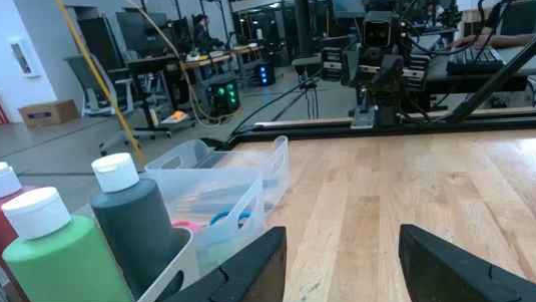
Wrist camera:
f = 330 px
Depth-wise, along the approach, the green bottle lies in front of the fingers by 7 cm.
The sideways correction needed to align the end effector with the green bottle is 16 cm left.
